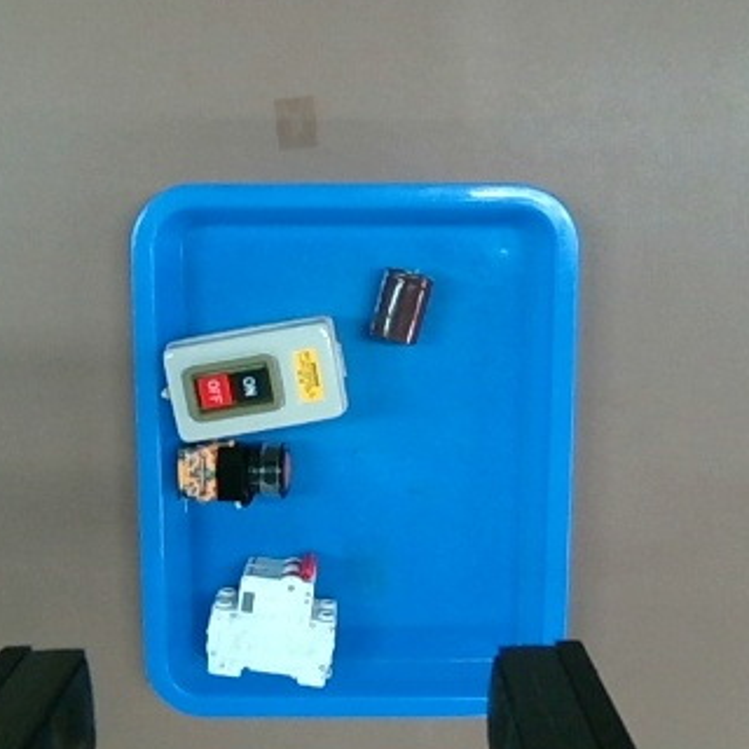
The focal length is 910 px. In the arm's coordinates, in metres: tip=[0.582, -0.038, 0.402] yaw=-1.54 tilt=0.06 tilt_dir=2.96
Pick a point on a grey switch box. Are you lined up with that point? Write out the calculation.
Grey switch box: pixel (256, 380)
Going straight down, the gripper lands at: (340, 365)
Error right in the image ≈ -0.047 m
Error up in the image ≈ -0.007 m
Image right, in the arm's axes = (cos(yaw), sin(yaw)) = (cos(-1.54), sin(-1.54)) = (0.031, -1.000)
Image up, in the arm's axes = (-sin(yaw), cos(yaw)) = (1.000, 0.031)
Move = error right × image right + error up × image up = -0.047 × (0.031, -1.000) + (-0.007) × (1.000, 0.031) = (-0.008, 0.047) m
Target = tip + move = (0.582, -0.038) + (-0.008, 0.047) = (0.574, 0.009) m
Length of the move = √((-0.008)² + 0.047²) = 0.048 m
Lined up (within 0.02 m)? 0.048 ≥ 0.02, so no
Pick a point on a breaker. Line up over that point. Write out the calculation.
Breaker: pixel (275, 623)
Going straight down, the gripper lands at: (340, 365)
Error right in the image ≈ -0.043 m
Error up in the image ≈ -0.161 m
Image right, in the arm's axes = (cos(yaw), sin(yaw)) = (cos(-1.54), sin(-1.54)) = (0.031, -1.000)
Image up, in the arm's axes = (-sin(yaw), cos(yaw)) = (1.000, 0.031)
Move = error right × image right + error up × image up = -0.043 × (0.031, -1.000) + (-0.161) × (1.000, 0.031) = (-0.162, 0.038) m
Target = tip + move = (0.582, -0.038) + (-0.162, 0.038) = (0.420, 0.000) m
Length of the move = √((-0.162)² + 0.038²) = 0.166 m
Lined up to begin with (within 0.02 m)? 0.166 ≥ 0.02, so no
